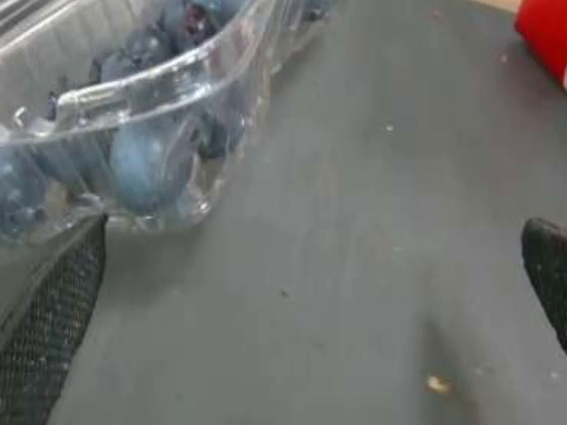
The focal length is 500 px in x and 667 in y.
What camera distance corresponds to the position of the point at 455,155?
21.2 cm

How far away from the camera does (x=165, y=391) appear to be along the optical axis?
0.377 ft

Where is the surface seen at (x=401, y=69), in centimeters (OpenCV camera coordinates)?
(6.1, -5.6, 26.2)

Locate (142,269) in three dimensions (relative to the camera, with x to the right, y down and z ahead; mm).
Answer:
(-40, 12, 138)

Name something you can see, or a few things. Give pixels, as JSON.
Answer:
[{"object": "container", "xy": [127, 90]}]

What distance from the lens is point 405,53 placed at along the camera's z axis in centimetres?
27.8

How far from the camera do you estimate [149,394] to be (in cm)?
11.4

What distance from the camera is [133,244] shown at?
0.144 metres

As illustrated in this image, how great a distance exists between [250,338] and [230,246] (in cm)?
2.8

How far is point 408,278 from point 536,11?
0.216 m

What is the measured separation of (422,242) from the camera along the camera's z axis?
16.9 cm

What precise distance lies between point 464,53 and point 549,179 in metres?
0.102

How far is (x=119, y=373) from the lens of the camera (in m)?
0.116

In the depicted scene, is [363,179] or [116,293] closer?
[116,293]

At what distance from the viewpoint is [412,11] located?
0.330 meters

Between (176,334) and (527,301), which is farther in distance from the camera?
(527,301)

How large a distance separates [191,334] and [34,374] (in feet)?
0.155
